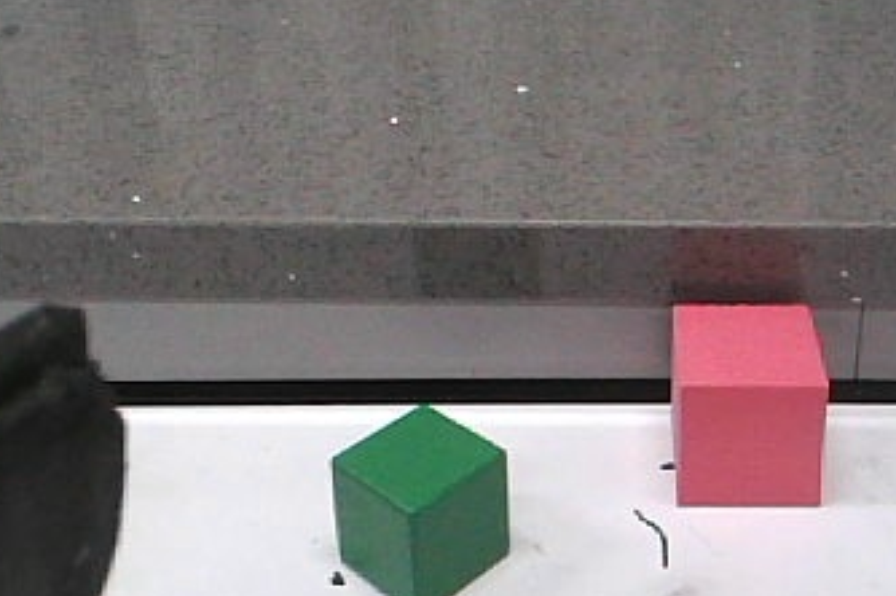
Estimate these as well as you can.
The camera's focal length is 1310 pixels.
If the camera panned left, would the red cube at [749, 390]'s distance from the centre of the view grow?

Yes.

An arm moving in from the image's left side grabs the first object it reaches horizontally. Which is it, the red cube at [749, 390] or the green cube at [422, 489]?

The green cube.

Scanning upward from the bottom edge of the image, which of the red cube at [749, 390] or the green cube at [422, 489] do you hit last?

The red cube.

